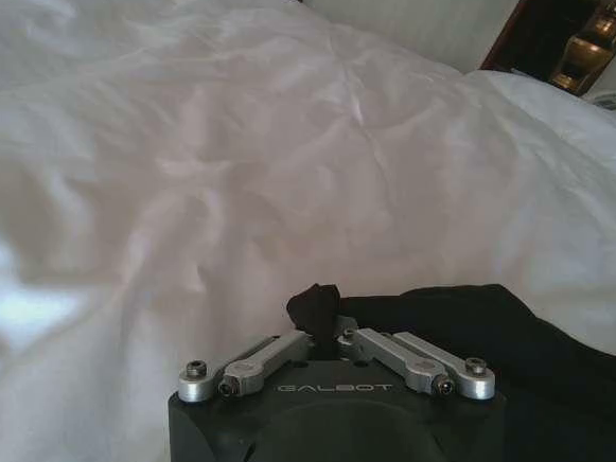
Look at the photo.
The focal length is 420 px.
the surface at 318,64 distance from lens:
69.3 cm
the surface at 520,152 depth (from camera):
72.5 cm
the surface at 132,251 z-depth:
22.5 cm
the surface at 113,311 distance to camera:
19.0 cm
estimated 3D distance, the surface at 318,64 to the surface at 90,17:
34.4 cm
